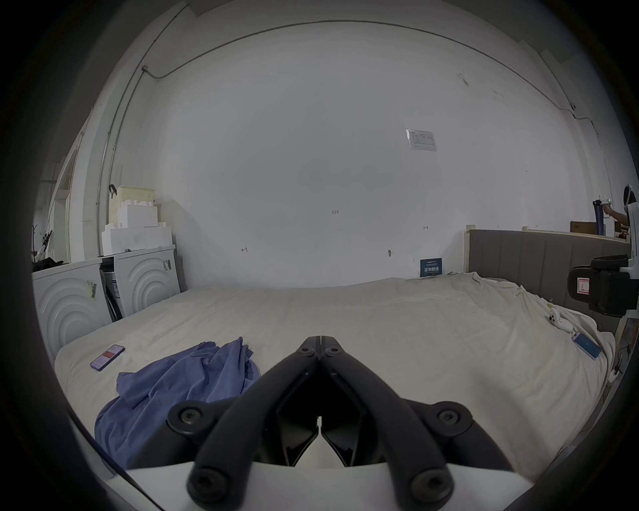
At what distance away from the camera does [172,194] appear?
123.4cm

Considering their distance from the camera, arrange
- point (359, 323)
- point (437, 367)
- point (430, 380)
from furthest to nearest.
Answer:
point (359, 323) → point (437, 367) → point (430, 380)

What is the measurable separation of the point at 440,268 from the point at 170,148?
8.087ft

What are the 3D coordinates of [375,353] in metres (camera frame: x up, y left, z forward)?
(-0.262, -0.150, 0.452)

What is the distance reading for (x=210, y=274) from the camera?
1.285m

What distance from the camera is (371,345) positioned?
0.492m

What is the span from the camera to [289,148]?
112.7 centimetres

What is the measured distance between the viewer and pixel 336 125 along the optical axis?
3.541 feet

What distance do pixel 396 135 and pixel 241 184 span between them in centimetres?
113.0

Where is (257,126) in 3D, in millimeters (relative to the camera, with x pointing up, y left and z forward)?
(942, 455, 1116)

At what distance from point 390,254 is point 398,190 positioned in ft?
1.372

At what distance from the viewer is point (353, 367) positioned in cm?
7.6

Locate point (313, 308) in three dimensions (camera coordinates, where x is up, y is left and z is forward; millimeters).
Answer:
(-227, 30, 801)

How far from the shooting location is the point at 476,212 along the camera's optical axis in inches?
42.06

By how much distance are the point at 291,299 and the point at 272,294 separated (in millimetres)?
157

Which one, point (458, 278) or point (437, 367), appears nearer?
point (437, 367)

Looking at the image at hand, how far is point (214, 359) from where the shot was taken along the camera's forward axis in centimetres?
39.4

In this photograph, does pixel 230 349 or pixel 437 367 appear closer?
pixel 437 367

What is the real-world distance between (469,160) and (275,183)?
1.462 m

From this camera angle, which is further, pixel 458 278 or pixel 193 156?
pixel 193 156

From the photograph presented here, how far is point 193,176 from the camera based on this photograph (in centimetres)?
120.1

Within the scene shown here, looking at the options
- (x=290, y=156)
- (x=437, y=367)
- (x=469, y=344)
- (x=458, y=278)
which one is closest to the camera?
(x=437, y=367)

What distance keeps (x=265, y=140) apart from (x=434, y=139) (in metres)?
1.216
